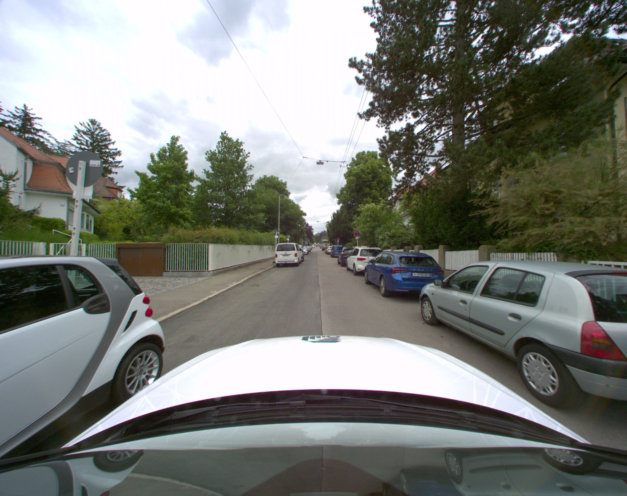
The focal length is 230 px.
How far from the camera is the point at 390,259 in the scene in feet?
25.2

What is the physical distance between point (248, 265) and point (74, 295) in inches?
671

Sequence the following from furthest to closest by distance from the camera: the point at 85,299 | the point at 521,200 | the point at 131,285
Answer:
1. the point at 521,200
2. the point at 131,285
3. the point at 85,299

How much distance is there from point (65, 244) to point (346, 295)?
1428cm

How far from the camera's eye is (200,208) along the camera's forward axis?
24.9m

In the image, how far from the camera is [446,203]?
1018 cm

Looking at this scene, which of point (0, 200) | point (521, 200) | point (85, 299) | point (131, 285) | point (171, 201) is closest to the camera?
point (85, 299)

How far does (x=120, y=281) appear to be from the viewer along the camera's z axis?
2.40 metres

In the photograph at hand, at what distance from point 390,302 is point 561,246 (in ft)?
13.9

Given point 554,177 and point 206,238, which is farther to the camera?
point 206,238

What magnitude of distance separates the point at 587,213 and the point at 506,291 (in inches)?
192

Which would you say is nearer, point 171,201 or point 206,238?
point 206,238

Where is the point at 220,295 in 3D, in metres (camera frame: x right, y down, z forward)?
(-3.44, 1.68, 8.26)

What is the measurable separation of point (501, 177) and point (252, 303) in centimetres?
884

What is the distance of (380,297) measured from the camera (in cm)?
742

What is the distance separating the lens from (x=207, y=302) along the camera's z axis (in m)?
7.16

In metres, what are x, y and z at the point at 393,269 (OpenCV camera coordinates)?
(2.30, 0.68, 7.11)

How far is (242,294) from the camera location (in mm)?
7954

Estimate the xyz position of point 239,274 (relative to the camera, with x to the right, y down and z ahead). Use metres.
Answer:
(-4.45, 1.53, 13.30)

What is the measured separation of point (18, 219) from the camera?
13452mm

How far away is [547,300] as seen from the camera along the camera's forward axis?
97.3 inches

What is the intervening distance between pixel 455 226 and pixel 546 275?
27.0 ft

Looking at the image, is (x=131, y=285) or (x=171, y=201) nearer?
(x=131, y=285)
